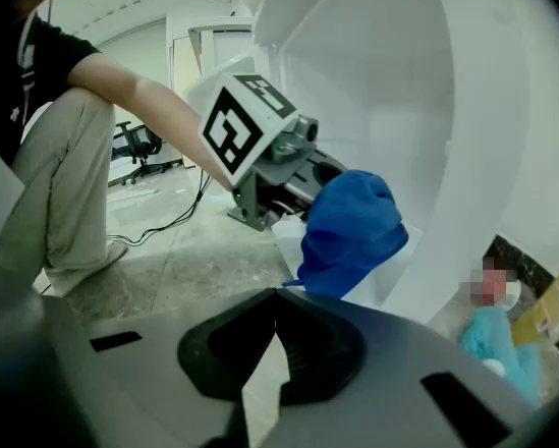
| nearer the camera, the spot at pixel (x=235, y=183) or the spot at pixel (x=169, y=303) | The spot at pixel (x=235, y=183) |
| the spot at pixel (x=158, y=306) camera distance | 211 mm |
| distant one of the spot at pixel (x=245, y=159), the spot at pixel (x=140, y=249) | The spot at pixel (x=140, y=249) |
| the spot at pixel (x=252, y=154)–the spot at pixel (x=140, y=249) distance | 471 mm |
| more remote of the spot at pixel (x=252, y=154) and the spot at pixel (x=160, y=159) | The spot at pixel (x=160, y=159) |
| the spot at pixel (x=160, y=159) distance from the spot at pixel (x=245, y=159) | 2692 mm |
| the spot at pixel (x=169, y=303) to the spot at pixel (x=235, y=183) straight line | 252 mm |
